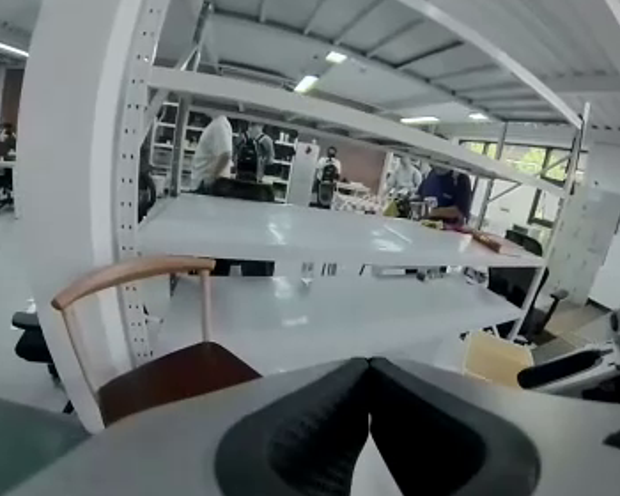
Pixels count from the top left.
distant one of point (255, 229), point (388, 335)	point (388, 335)
distant one of point (229, 186), point (562, 390)	point (229, 186)
distant one of point (293, 279), point (576, 317)	point (576, 317)
point (179, 220) depth (from camera) (cm)	89.2
measured distance point (255, 229) to point (293, 279) (cm)	64.4
distance point (562, 390) to point (229, 186) (cm)	139.8
point (388, 335)–point (576, 317) distance (cm)	293.8
